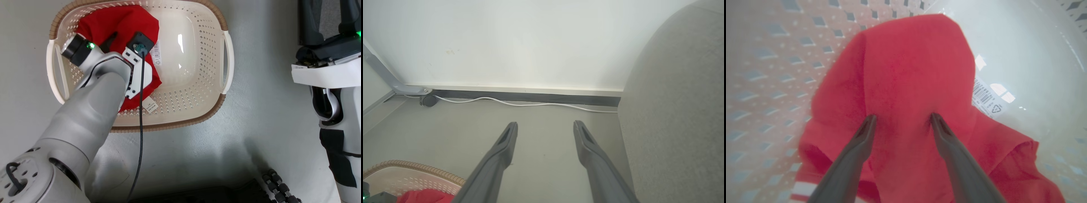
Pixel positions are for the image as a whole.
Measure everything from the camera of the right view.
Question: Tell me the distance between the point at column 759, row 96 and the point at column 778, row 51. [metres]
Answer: The distance is about 0.035 metres.

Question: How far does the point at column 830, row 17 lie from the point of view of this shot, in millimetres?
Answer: Estimated at 87 millimetres.

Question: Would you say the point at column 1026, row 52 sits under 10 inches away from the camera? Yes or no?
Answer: yes

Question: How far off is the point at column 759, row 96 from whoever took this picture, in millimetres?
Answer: The depth is 85 millimetres.

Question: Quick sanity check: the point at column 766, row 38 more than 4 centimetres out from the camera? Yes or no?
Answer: yes

